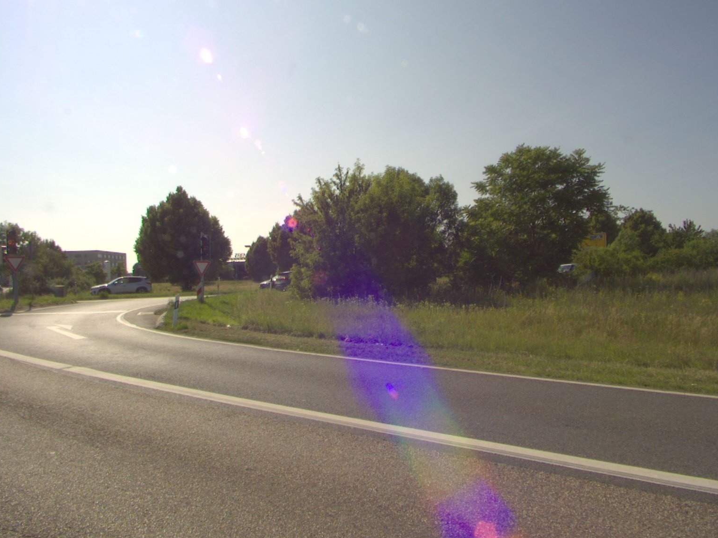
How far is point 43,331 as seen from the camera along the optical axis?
12.6 meters

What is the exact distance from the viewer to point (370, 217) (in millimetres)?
21985

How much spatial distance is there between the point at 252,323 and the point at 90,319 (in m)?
6.74

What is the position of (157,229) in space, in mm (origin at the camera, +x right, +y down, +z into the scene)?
(-20241, -3839, 45401)

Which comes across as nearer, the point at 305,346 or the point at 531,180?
the point at 305,346

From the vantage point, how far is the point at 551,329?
11912 millimetres

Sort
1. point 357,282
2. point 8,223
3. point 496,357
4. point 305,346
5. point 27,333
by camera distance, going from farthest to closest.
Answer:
point 8,223, point 357,282, point 27,333, point 305,346, point 496,357

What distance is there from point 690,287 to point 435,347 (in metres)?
20.0

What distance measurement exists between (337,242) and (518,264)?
15405 mm

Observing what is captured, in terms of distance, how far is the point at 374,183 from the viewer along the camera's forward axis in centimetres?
2312

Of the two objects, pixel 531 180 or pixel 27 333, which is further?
pixel 531 180

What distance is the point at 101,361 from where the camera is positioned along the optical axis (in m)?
8.20

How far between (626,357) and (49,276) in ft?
241

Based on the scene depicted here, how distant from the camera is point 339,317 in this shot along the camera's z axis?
52.4 feet

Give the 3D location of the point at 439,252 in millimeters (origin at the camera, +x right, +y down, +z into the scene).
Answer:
(4927, -1008, 28733)

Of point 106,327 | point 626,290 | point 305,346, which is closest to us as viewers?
point 305,346

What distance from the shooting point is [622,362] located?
8.79 m

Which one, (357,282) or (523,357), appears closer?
(523,357)

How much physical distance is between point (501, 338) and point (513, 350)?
0.85 meters

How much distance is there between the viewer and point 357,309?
16698 mm

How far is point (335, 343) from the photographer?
1092 cm

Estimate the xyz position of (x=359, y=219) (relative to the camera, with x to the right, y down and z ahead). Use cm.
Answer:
(2, -236, 2277)

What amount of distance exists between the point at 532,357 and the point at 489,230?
20.8 m
